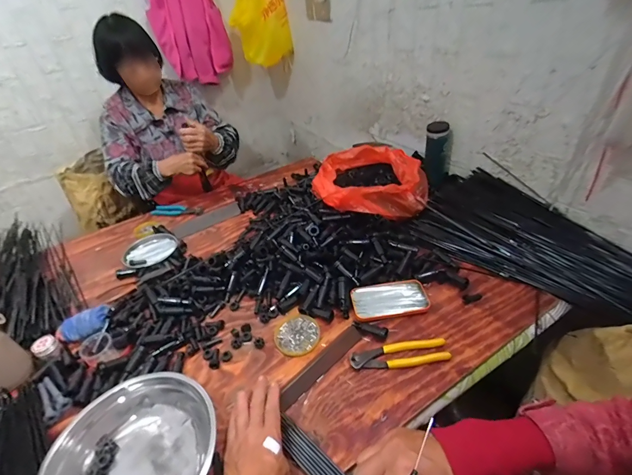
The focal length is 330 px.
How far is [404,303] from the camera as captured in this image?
654 millimetres

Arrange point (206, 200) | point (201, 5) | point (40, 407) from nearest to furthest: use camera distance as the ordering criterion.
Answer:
point (40, 407) → point (206, 200) → point (201, 5)

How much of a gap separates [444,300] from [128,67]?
118.4 centimetres

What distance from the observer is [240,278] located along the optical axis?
715mm

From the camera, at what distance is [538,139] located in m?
0.787

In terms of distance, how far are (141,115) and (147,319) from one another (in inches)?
35.07

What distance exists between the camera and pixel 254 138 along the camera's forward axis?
6.773 ft

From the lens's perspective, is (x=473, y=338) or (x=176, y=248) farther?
(x=176, y=248)

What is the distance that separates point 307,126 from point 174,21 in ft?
2.407

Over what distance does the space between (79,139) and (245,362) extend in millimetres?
1540

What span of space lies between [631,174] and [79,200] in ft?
5.656

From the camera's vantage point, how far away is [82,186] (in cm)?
132.9

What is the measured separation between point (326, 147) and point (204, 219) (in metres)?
0.885

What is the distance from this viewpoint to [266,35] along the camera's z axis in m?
1.464

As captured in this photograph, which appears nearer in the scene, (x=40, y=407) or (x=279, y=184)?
(x=40, y=407)

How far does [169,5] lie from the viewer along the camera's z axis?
142.5 cm

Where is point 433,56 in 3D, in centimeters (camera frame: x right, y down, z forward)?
(33.2, -51.0, 93.5)

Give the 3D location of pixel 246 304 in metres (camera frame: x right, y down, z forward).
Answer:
(-0.147, 0.142, 0.698)

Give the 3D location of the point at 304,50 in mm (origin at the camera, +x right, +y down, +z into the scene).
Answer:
(-52, -828, 1469)

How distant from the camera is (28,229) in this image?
3.425 ft

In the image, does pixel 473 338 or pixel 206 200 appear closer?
pixel 473 338

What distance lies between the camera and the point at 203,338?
63.5 centimetres

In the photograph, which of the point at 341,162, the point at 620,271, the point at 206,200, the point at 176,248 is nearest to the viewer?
the point at 620,271
